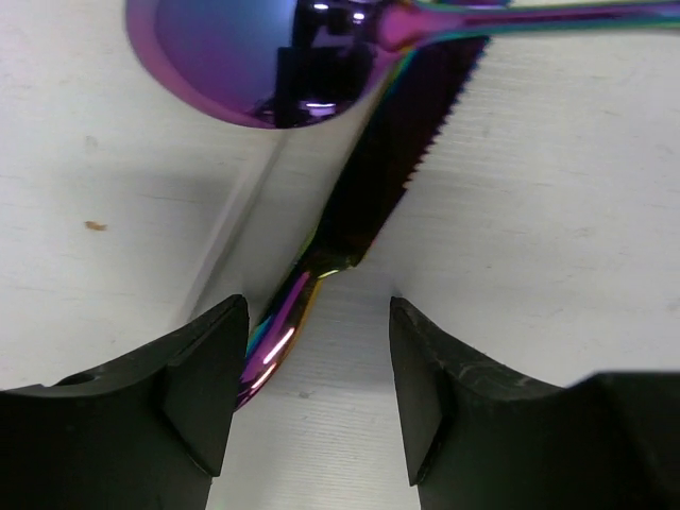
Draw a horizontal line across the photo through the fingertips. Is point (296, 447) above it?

No.

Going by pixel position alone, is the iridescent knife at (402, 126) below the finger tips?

No.

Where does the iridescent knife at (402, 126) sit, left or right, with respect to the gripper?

From the hand's current position, the iridescent knife at (402, 126) is to the right.

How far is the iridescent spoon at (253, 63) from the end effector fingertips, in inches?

Straight-line range from the fingertips to the iridescent spoon at (253, 63): 3 in.

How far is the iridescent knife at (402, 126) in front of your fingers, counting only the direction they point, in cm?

The approach-axis offset between the TCP and the iridescent knife at (402, 126) is 2 cm.

